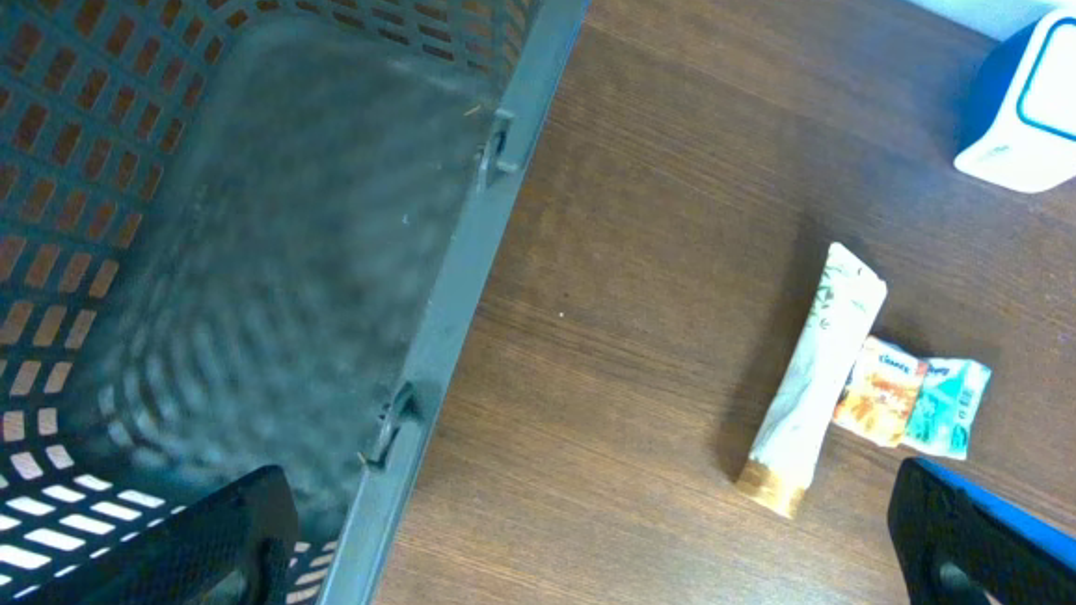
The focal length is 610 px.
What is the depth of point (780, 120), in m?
0.54
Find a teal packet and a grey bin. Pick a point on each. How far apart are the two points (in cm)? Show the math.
Teal packet: pixel (957, 376), depth ≈ 47.9 cm
Grey bin: pixel (274, 103), depth ≈ 48.7 cm
Gap in the image plane ≈ 59.2 cm
Depth gap = 48.7 - 47.9 = 0.8 cm
Total distance = √(gap in the image plane² + depth gap²) = √(59.2² + 0.8²) = 59.2 cm
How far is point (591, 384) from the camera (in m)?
0.49
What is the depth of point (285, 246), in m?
0.47
